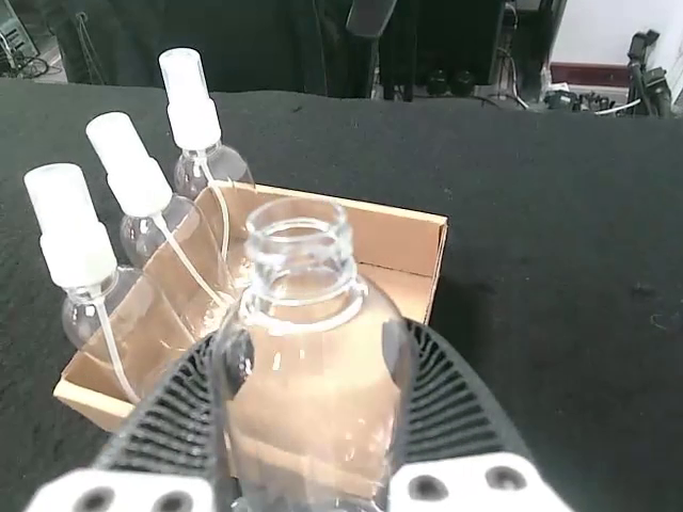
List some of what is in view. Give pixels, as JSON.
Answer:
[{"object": "open clear bottle", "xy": [303, 320]}]

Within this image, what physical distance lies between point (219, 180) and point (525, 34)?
1.577 metres

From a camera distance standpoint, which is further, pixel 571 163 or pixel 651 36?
pixel 651 36

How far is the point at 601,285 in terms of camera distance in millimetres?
278

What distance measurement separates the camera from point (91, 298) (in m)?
0.185

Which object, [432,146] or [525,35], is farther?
[525,35]

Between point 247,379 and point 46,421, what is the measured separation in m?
0.207

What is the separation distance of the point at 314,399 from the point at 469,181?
0.263 m

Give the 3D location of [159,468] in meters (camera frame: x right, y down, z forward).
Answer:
(-0.030, 0.037, 0.083)

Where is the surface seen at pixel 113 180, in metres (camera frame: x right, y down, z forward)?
(-0.093, -0.029, 0.206)

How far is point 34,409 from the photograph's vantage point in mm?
256

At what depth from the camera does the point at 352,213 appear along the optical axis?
27.1 cm

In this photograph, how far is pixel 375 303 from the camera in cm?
10.8

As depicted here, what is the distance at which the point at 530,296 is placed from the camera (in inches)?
10.95

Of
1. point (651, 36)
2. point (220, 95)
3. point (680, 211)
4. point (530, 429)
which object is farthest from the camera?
point (651, 36)

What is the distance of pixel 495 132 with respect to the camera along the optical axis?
1.180 ft

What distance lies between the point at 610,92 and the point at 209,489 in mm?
1545

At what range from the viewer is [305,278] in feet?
0.320
